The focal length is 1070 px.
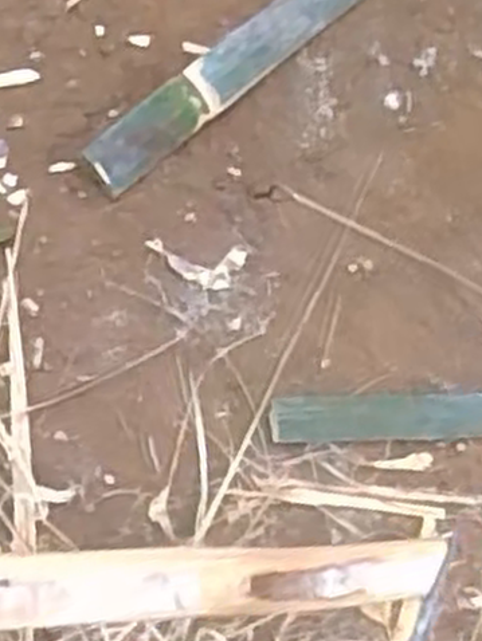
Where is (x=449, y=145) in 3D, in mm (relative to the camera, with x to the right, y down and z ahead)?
(155, -131, 795)

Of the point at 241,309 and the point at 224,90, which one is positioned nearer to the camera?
the point at 241,309

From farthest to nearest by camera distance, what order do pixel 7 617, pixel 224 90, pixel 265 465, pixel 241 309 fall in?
pixel 224 90 > pixel 241 309 > pixel 265 465 > pixel 7 617

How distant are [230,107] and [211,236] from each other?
4.74 inches

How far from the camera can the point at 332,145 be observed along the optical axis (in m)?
0.797

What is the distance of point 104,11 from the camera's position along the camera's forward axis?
86.7cm

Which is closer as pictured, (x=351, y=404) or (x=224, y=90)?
(x=351, y=404)

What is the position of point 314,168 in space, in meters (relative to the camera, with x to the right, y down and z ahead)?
(0.055, -0.113, 0.788)

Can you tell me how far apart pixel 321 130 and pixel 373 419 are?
252mm

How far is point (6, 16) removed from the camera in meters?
0.857

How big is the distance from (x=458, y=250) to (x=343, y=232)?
81 millimetres

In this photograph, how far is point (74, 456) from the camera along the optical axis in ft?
2.140

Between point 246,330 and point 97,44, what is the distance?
0.299m

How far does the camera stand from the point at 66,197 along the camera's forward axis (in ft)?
2.473

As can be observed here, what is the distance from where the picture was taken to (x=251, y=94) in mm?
814

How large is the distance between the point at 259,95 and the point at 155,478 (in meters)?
0.322

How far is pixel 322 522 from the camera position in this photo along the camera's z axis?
0.631 metres

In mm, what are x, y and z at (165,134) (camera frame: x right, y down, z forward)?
(-55, -135, 767)

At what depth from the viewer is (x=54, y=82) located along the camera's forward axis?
817mm

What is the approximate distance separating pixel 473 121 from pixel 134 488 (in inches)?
15.12

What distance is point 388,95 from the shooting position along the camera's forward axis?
81.8 centimetres

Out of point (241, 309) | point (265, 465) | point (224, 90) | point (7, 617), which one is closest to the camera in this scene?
point (7, 617)

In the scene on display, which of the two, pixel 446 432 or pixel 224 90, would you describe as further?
pixel 224 90
